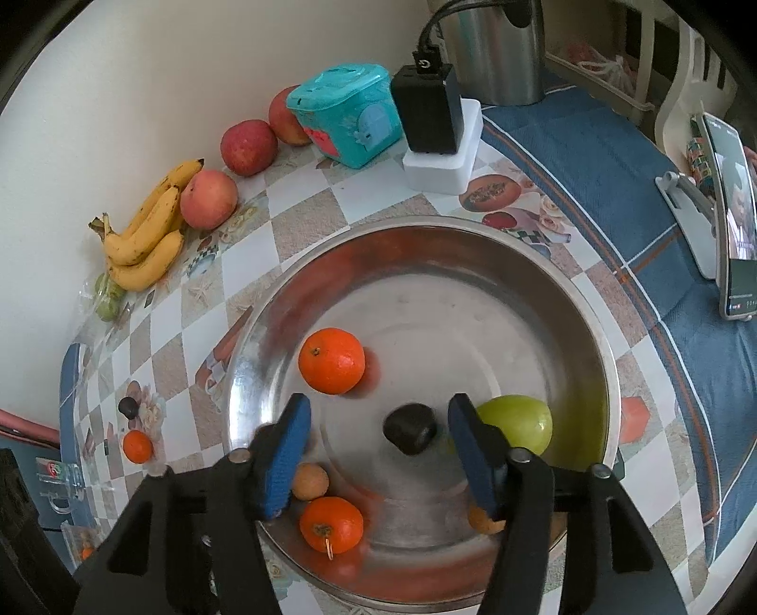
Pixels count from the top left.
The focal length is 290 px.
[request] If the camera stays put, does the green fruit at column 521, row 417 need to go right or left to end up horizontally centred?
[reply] Left.
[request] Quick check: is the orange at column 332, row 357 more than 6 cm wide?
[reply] No.
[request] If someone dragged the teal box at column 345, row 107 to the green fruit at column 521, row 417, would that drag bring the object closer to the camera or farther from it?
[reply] Closer.
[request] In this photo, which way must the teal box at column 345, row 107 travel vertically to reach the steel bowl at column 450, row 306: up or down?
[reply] Down.
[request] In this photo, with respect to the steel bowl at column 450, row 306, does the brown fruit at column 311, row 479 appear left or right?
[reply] Left.
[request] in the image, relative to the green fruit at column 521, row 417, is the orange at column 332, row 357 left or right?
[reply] Left.
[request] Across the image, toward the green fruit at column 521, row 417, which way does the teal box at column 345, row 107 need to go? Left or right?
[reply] Right.
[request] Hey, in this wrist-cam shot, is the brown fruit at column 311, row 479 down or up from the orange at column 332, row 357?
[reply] Down.
